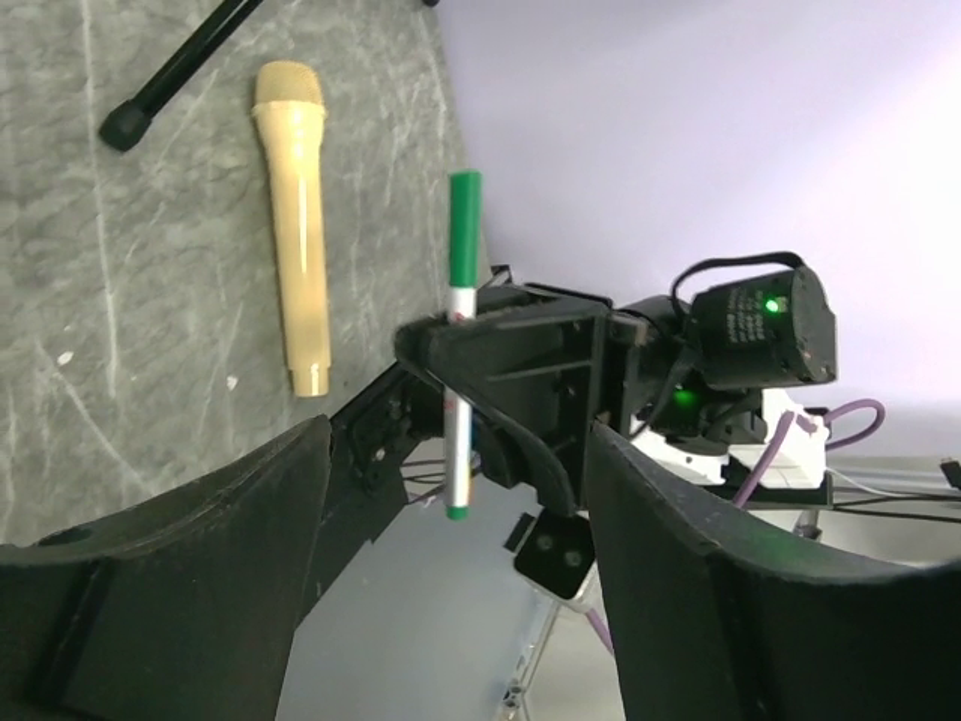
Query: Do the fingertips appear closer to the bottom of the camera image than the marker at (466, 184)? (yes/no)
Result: yes
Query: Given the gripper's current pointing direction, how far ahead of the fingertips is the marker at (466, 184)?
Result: 3.9 in
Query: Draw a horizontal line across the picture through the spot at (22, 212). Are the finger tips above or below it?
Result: below
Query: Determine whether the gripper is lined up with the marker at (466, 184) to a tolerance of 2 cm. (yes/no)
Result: yes
